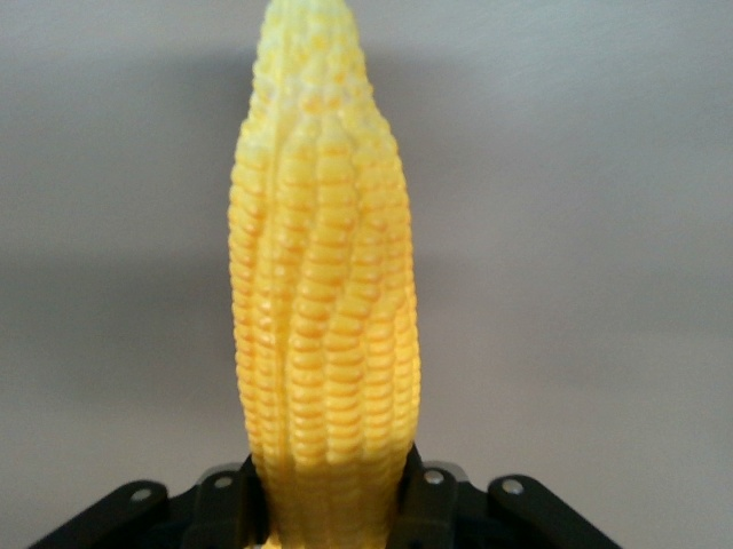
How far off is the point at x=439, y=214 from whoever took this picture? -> about 23.7 cm
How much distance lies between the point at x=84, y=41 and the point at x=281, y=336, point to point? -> about 20.7 cm
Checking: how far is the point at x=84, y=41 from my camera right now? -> about 21.5 cm
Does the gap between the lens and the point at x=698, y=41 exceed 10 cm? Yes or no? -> yes
